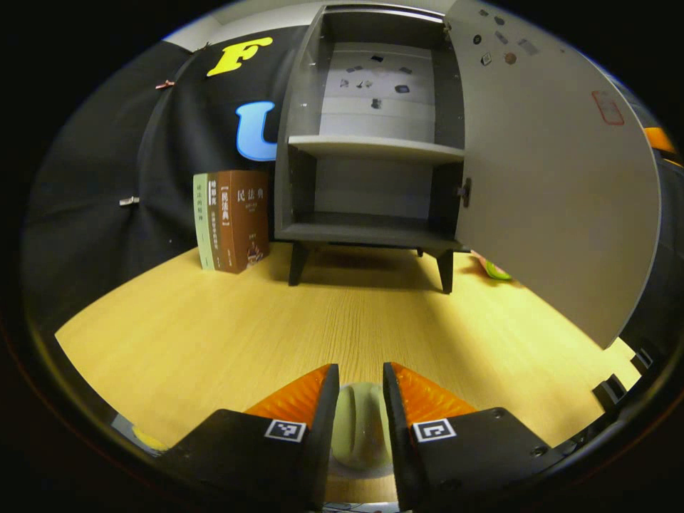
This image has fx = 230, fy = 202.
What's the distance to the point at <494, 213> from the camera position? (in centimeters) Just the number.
26.5
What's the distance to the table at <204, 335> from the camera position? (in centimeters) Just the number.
29.0
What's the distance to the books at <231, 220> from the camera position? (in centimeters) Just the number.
46.7
